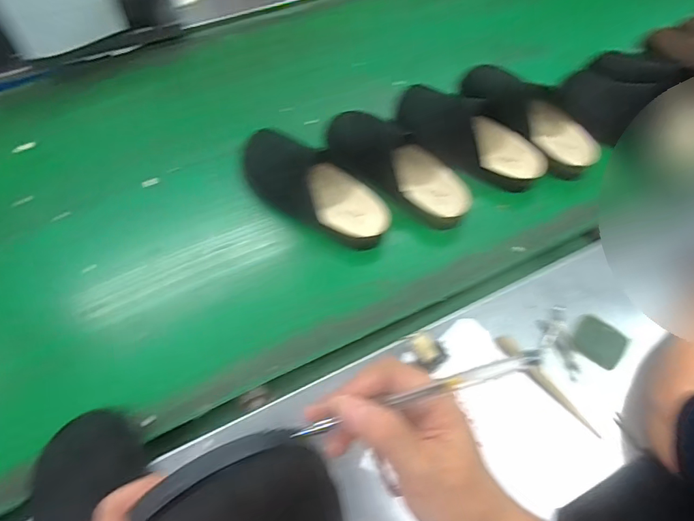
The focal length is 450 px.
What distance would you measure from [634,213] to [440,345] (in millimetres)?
447

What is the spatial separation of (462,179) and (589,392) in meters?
0.35

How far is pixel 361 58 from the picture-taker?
3.155 feet

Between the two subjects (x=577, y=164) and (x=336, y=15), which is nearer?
(x=577, y=164)

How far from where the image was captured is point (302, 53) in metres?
0.93

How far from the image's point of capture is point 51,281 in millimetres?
652

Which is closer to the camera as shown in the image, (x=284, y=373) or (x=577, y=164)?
(x=284, y=373)

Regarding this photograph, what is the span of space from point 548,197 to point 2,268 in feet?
2.74

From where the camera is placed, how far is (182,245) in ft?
2.27

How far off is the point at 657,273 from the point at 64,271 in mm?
908

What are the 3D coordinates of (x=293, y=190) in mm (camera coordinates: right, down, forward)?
(-82, -107, 699)

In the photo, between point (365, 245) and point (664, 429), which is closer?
point (664, 429)

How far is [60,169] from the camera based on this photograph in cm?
75.4

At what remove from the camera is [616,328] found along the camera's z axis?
59.4 centimetres

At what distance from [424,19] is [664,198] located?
0.61 meters

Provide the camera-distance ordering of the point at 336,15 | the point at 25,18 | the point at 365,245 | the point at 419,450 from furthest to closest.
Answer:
the point at 336,15 → the point at 25,18 → the point at 365,245 → the point at 419,450

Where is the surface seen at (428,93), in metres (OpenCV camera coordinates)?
(0.131, -0.266, 0.724)

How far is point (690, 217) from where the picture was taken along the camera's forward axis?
684mm

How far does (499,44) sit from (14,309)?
1012 millimetres

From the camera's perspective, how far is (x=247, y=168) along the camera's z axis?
0.73 m

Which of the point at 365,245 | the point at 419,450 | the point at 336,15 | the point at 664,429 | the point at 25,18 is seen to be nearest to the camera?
the point at 419,450

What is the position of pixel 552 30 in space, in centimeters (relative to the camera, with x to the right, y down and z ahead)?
(44.2, -49.6, 97.8)

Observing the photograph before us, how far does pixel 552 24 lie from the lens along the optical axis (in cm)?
98.1
